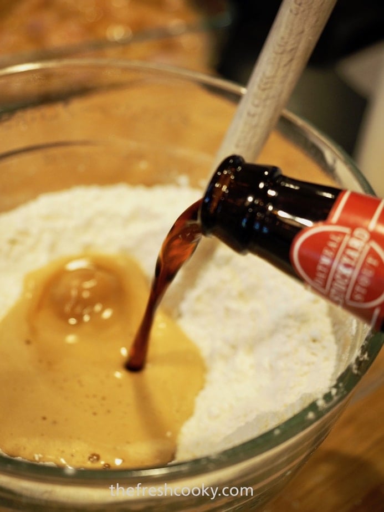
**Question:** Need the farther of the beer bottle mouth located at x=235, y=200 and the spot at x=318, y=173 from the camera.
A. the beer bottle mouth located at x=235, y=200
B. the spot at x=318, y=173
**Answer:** B

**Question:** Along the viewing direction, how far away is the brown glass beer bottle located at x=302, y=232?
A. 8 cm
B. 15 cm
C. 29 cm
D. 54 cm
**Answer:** C

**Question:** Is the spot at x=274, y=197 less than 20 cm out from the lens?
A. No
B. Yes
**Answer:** A

